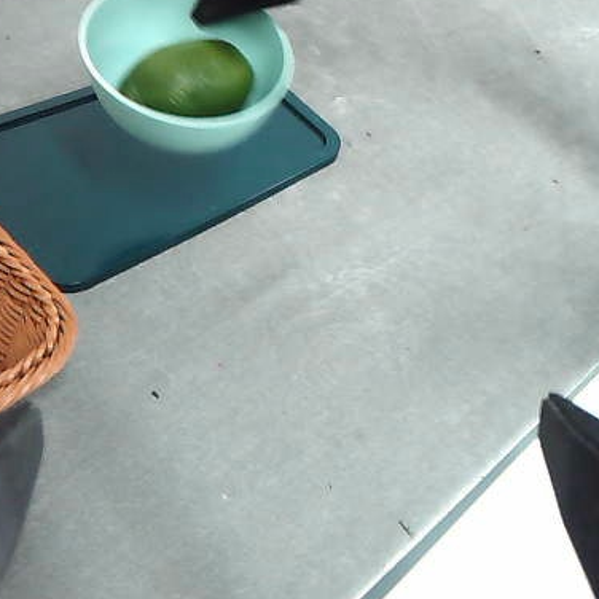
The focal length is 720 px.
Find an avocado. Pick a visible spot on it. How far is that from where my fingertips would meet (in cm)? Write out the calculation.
Where the fingertips would meet: pixel (299, 418), depth ≈ 12.3 cm
Avocado: pixel (188, 77), depth ≈ 50.0 cm
Forward = object depth − fingertip depth = 50.0 − 12.3 = 37.7 cm
Right of the fingertips ≈ -7.4 cm
Down from the fingertips ≈ -14.5 cm
Distance = √(forward² + right² + down²) = √(37.7² + (-7.4)² + (-14.5)²) = 41.1 cm
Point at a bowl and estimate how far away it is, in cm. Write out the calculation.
Pixel: (115, 29)
Edges: (83, 12), (271, 113)
Apparent size = √((271 − 83)² + (113 − 12)²) = 213 px
Real size ≈ 13.7 cm
Depth = focal length × real size / apparent size = 720 × 13.7 / 213 = 46.3 cm
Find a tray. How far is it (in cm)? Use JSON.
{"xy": [93, 188], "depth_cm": 50.8}
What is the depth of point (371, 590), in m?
0.378
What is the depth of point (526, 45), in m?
0.757
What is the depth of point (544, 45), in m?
0.764
